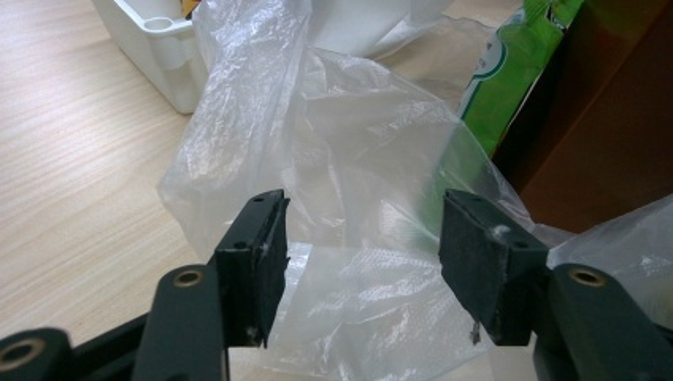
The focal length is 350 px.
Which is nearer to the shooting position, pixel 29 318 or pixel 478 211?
pixel 478 211

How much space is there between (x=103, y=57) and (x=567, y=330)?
15.27 inches

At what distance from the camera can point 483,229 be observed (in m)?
0.078

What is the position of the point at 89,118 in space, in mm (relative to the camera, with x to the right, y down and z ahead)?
(-190, -56, 263)

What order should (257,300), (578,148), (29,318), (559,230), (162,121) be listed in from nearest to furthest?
(257,300)
(578,148)
(559,230)
(29,318)
(162,121)

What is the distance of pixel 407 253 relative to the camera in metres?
0.200

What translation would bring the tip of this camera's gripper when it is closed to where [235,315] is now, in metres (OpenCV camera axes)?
(-0.031, 0.019, -0.041)

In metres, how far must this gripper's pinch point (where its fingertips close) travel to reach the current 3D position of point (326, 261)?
0.092

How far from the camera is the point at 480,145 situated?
0.471ft

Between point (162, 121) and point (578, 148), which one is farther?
point (162, 121)

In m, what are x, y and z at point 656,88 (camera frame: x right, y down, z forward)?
(0.094, -0.030, 0.101)

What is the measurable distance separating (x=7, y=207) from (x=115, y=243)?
0.252 feet

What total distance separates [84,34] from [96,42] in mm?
20

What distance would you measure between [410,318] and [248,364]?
0.084 m

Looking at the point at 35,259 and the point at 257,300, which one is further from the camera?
the point at 35,259

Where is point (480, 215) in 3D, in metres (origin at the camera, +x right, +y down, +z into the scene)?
(0.035, 0.006, 0.084)

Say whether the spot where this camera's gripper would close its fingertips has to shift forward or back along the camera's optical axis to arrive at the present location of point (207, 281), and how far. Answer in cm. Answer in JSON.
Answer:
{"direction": "back", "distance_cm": 4.8}

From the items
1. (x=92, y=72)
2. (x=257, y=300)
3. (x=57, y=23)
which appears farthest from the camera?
(x=57, y=23)

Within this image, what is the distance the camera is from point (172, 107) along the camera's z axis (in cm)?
27.8

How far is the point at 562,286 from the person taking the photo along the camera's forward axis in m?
0.062

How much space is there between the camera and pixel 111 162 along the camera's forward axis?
0.780 feet

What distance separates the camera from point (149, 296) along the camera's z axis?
18.3cm

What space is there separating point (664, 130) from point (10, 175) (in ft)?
1.114

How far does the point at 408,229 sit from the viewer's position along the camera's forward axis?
0.659ft

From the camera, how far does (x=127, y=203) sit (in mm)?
217

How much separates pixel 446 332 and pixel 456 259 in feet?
0.342

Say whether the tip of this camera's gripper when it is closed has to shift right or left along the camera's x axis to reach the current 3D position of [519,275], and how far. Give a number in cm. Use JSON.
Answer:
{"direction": "right", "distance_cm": 2.8}
